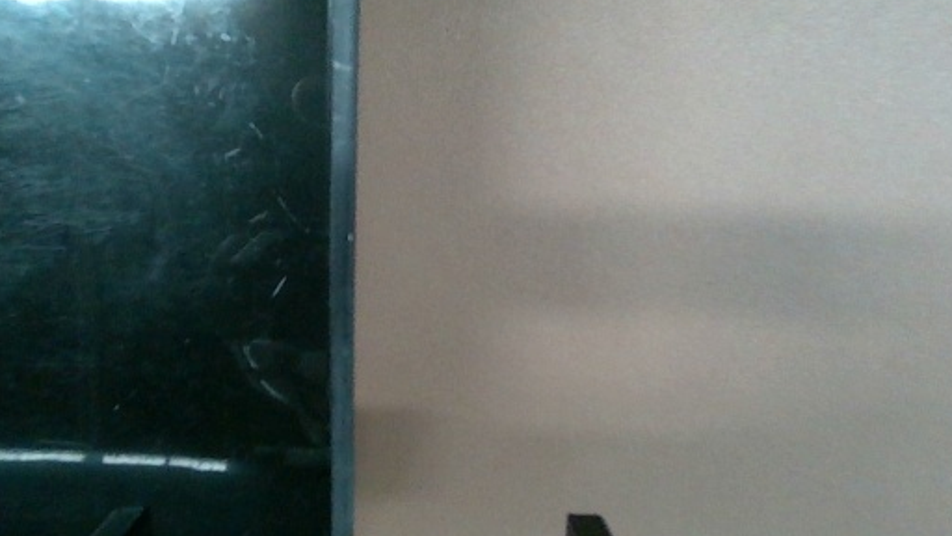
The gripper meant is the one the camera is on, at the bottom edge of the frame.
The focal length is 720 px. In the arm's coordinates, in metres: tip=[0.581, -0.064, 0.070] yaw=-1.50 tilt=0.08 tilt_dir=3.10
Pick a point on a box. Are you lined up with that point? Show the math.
Box: pixel (84, 30)
Where the gripper would land: (366, 533)
Gap right in the image ≈ -0.085 m
Gap up in the image ≈ 0.120 m
Image right, in the arm's axes = (cos(yaw), sin(yaw)) = (cos(-1.50), sin(-1.50)) = (0.071, -0.997)
Image up, in the arm's axes = (-sin(yaw), cos(yaw)) = (0.997, 0.071)
Move = gap right × image right + gap up × image up = -0.085 × (0.071, -0.997) + 0.120 × (0.997, 0.071) = (0.114, 0.093) m
Goal = tip + move = (0.581, -0.064) + (0.114, 0.093) = (0.695, 0.029) m
Distance to move = √(0.114² + 0.093²) = 0.147 m
Lined up (within 0.02 m)? 0.147 ≥ 0.02, so no
